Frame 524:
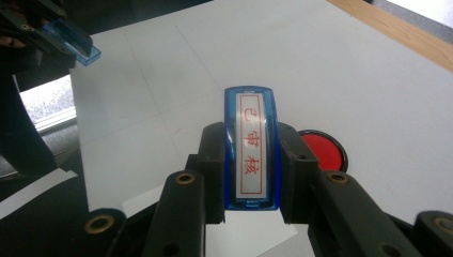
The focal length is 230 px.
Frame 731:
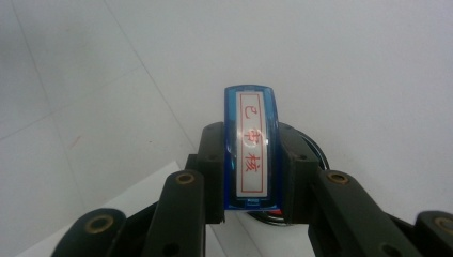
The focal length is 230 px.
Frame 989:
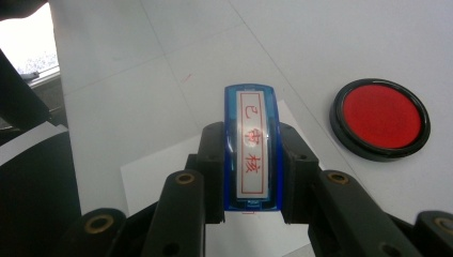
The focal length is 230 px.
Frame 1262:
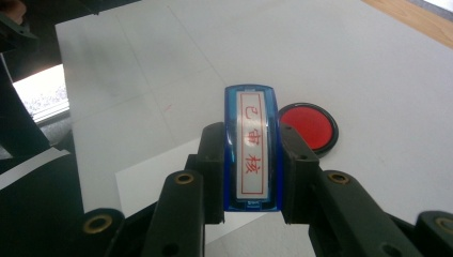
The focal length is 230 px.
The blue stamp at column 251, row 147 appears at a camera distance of 89 mm.
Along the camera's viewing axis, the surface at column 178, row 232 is 50 mm out.
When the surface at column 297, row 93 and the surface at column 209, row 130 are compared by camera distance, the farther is the surface at column 297, row 93.
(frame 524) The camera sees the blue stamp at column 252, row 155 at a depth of 89 mm.
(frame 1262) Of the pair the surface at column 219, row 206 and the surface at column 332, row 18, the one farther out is the surface at column 332, row 18.
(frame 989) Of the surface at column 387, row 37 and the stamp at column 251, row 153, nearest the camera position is the stamp at column 251, row 153.
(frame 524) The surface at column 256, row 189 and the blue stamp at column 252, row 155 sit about 13 mm from each other.
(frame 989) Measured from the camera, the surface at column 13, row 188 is 209 mm away.
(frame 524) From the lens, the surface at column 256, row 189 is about 88 mm away.
